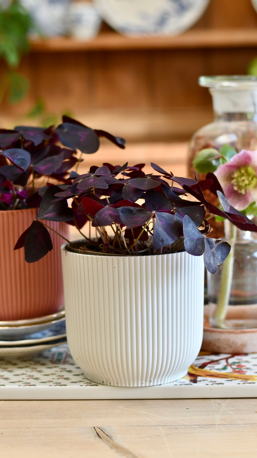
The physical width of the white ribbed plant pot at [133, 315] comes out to 0.14 m.
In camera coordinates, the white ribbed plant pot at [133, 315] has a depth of 0.71 m.
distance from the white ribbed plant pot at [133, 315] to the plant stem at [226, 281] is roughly 0.18 m
